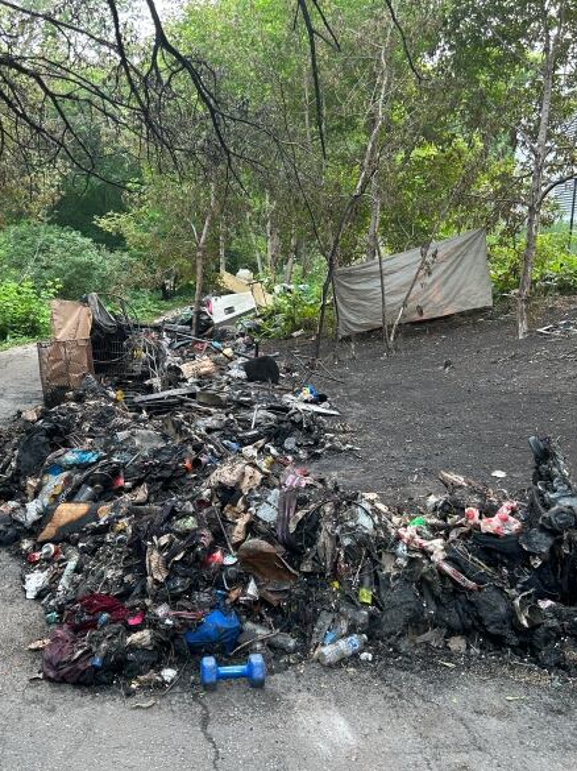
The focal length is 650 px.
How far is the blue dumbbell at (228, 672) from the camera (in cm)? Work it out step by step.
Edges: (199, 670), (266, 670)
Actual size: about 35.6 cm
Size in pixels = 266 - 199 = 67 px
Depth = focal length * actual size / size in pixels = 650 * 35.6 / 67 = 345.4 cm
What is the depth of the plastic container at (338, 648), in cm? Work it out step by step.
Edges: (316, 660), (367, 639)
Actual size: about 30.2 cm
Size in pixels = sqrt((367 - 316)^2 + (660 - 639)^2) = 55 px
Depth = focal length * actual size / size in pixels = 650 * 30.2 / 55 = 356.9 cm
